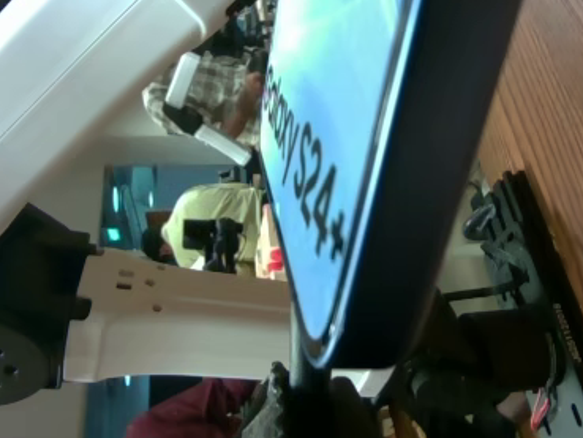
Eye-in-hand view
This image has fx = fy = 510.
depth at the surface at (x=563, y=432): 0.37 m
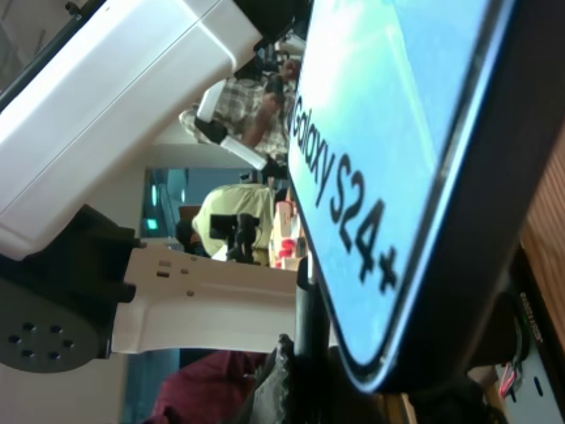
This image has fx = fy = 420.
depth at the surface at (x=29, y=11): 3.56 m
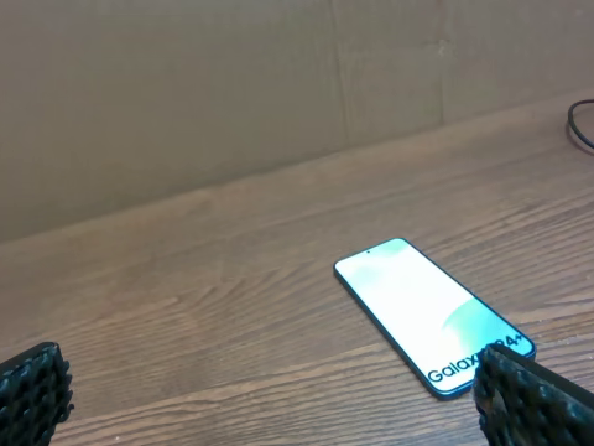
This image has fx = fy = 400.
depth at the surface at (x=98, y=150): 0.59 m
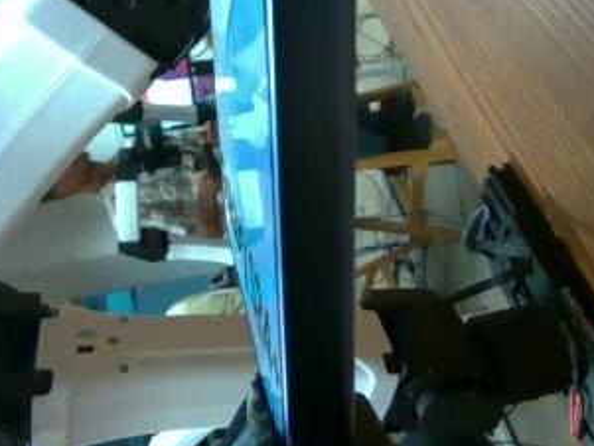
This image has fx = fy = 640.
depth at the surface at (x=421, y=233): 2.58 m
